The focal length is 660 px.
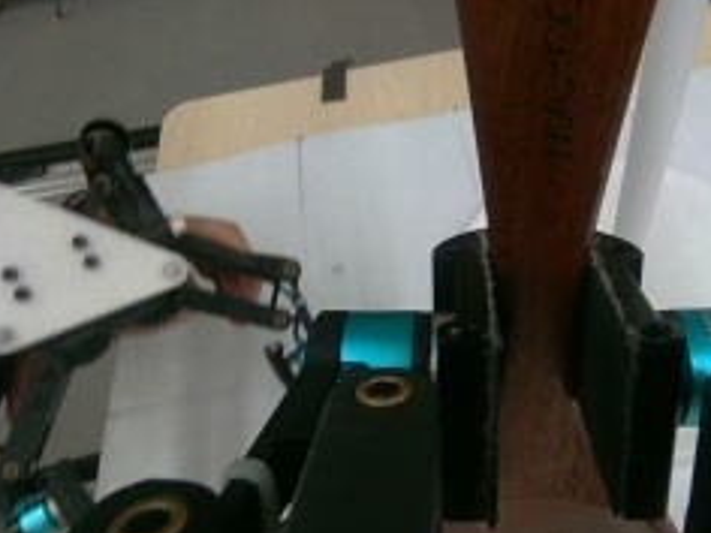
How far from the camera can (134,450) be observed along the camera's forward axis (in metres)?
0.40

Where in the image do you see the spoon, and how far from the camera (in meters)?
[546,82], 0.070 meters

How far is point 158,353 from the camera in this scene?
1.424 ft

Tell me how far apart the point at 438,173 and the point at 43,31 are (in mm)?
1789

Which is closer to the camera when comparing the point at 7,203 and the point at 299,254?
the point at 7,203

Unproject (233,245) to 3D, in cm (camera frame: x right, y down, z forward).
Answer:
(-5.1, -0.9, 29.7)

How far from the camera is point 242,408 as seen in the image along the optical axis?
39.7 centimetres

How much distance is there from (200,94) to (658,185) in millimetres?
1455

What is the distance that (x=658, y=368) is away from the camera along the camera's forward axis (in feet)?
0.22

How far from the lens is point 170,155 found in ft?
1.85

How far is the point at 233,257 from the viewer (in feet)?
0.95

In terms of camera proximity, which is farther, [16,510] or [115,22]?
[115,22]

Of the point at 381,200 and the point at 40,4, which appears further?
the point at 40,4

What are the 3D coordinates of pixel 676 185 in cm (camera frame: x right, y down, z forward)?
(21.0, -5.4, 40.2)

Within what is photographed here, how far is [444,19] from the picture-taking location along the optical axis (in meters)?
1.58

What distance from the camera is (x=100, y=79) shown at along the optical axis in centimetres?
173.1

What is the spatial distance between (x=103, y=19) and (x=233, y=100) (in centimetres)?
151.0

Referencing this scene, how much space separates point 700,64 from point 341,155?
0.988 feet
